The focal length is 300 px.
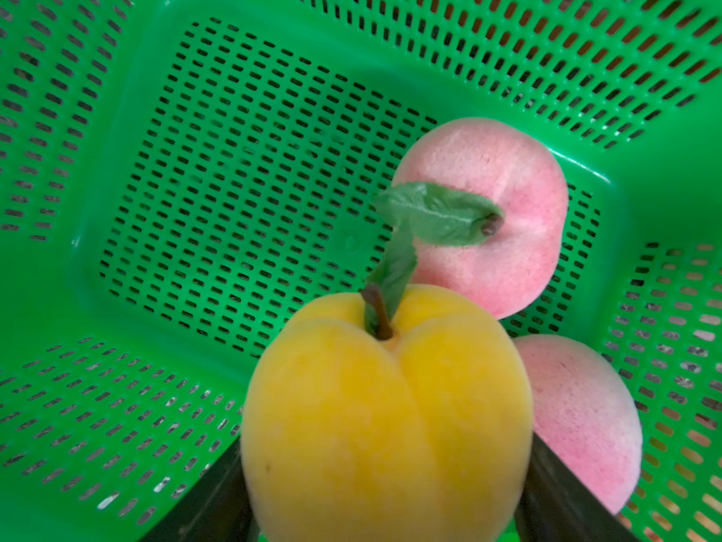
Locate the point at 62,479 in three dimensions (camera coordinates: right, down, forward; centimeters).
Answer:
(-10.7, 7.1, 12.0)

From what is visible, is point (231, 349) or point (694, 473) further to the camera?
point (231, 349)

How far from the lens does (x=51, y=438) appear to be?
0.13 metres

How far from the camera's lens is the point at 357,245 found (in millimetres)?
184

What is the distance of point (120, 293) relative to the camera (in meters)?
0.20

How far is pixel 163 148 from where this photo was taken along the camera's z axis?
19.1cm

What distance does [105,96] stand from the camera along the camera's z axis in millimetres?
177

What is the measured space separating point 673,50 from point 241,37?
0.697ft

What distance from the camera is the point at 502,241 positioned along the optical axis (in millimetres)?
110

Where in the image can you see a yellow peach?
[387,412]

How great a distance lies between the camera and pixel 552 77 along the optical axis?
0.14 metres

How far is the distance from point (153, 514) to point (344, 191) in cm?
15.9

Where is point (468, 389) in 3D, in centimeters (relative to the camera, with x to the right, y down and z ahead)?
(2.4, 2.5, 6.6)

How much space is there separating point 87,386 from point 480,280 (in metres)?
0.19

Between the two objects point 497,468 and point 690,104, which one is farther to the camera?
point 690,104

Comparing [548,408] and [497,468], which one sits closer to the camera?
[497,468]

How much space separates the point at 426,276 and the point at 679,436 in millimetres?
131

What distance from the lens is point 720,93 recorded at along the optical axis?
0.11 meters
